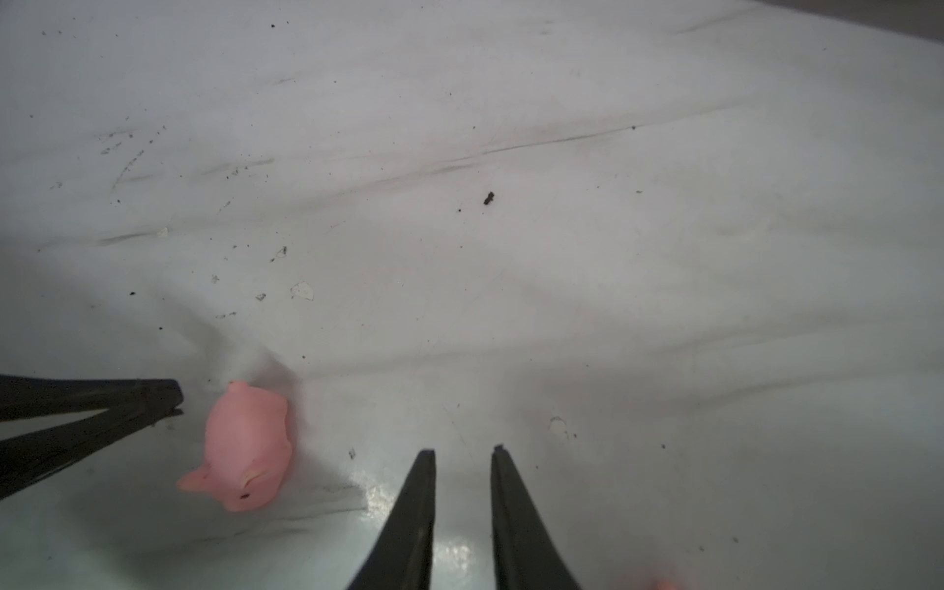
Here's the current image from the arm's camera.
Query: Does the little pink pig at (247,451) appear on the right-hand side relative to the gripper?
Result: No.
Query: How far forward, along the gripper's axis, is the little pink pig at (247,451) from the tips of the jaws, in centimetres?
Result: 2.8 cm.
